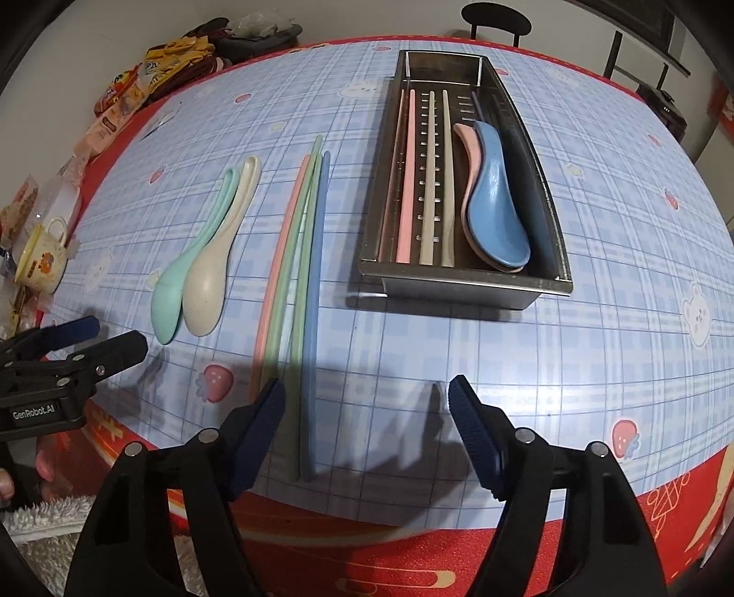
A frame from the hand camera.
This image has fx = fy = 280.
From this vantage point, how far off is the spot at pixel 569,327 in inches? Round it. Answer: 5 inches
What is the distance between the camera and the spot at pixel 459,132 in inches? Round it. Answer: 7 inches
Which is more close to camera, the spot at pixel 416,431 or the spot at pixel 337,208? Answer: the spot at pixel 416,431
how much further back is the spot at pixel 296,128 compared to the spot at pixel 500,179
Answer in inches. Round it. Answer: 3 inches
Not the pixel distance, the real one: how far is the spot at pixel 337,208 from the spot at pixel 500,179 in inches? Round it. Answer: 4 inches
